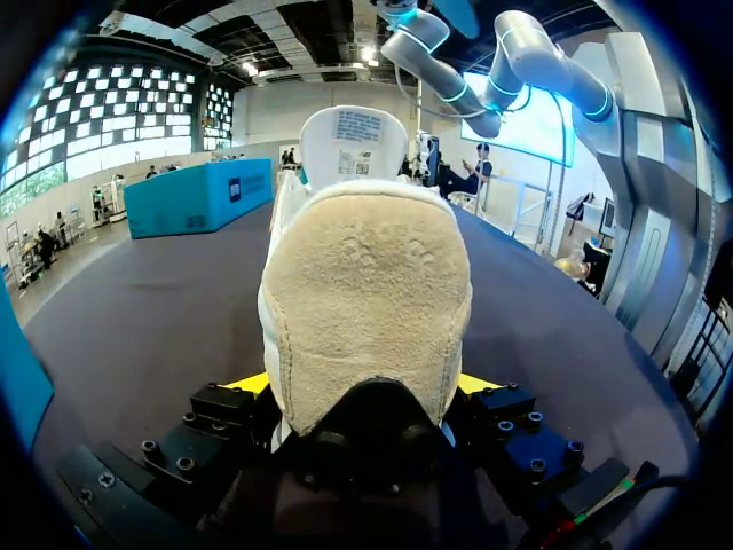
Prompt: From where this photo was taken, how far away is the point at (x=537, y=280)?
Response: 11.4 in.

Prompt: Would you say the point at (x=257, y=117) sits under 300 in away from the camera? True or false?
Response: True.

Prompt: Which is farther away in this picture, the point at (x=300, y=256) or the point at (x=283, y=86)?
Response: The point at (x=283, y=86).

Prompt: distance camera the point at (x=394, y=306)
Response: 2.5 in.

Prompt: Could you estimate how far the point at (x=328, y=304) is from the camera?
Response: 2.5 in.

